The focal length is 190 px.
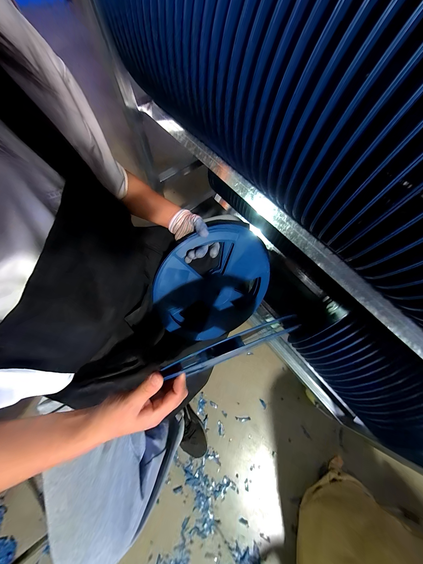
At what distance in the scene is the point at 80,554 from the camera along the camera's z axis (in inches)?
11.30

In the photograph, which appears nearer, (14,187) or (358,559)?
(14,187)

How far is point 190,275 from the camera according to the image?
0.450 meters

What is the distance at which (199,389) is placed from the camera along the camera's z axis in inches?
24.12

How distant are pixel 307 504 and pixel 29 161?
1013 millimetres

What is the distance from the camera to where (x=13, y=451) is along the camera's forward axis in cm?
22.4

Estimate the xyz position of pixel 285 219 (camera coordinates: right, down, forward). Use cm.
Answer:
(13.2, -11.1, 33.3)

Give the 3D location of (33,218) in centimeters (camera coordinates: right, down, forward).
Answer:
(-17.7, -6.3, 18.6)

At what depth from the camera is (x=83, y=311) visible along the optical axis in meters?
0.245

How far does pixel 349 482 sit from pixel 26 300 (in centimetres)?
103.9

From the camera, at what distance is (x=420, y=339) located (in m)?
0.265

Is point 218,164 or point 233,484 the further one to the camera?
point 233,484

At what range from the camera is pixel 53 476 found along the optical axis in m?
0.330

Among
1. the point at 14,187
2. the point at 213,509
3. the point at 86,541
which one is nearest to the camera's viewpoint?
the point at 14,187

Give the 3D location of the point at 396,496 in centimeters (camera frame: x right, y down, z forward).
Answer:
(62.9, 73.2, 64.0)

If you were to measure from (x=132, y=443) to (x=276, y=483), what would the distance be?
606mm

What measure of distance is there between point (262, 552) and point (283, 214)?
102.1 cm

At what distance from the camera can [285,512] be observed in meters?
0.639

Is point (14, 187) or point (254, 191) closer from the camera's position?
point (14, 187)

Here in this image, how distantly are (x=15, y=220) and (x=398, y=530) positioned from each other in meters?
1.031

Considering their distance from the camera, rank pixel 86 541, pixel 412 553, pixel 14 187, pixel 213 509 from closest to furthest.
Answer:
pixel 14 187 < pixel 86 541 < pixel 412 553 < pixel 213 509

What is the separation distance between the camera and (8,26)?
14.4 centimetres

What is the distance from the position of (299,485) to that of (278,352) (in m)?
0.479
